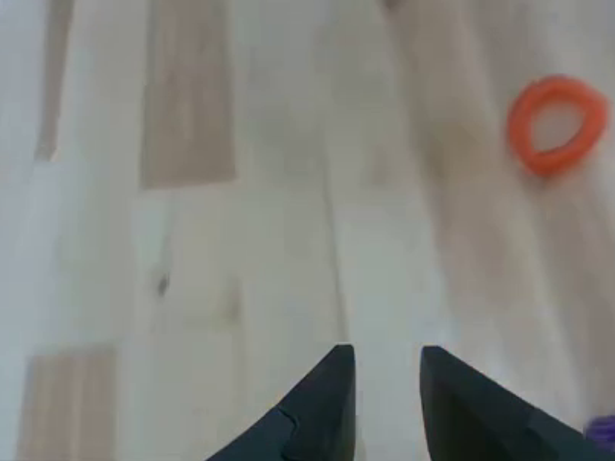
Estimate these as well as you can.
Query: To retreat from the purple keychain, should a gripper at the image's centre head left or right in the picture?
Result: left
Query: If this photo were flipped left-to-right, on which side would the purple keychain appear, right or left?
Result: left
